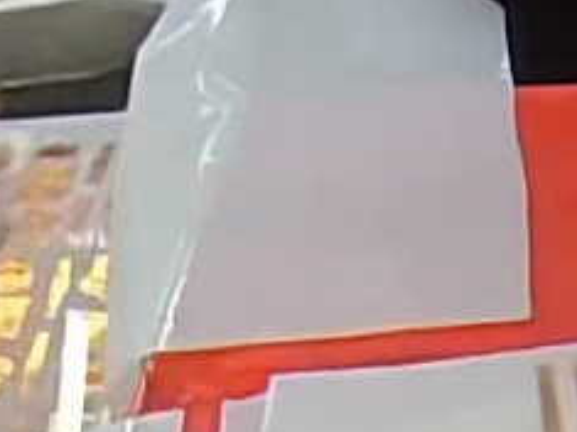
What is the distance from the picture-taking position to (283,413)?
0.50 meters

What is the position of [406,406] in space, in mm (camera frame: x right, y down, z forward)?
(42, 67, 495)

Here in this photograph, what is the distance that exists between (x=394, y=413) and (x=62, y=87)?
1.305ft

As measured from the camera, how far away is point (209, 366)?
1.748 feet

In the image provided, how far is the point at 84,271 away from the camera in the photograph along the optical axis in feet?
2.27

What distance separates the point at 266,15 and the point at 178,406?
1.051 feet

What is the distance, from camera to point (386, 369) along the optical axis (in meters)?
0.51

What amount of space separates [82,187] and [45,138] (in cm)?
6.4

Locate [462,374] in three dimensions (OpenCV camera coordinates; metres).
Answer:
(0.063, 0.057, 0.502)

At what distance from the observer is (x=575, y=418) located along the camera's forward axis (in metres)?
0.48

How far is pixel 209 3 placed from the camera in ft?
2.57

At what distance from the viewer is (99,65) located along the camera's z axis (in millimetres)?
819

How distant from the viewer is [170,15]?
0.79m

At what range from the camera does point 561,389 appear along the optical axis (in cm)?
48.8

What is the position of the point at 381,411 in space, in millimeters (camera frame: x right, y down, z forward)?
(33, 68, 495)
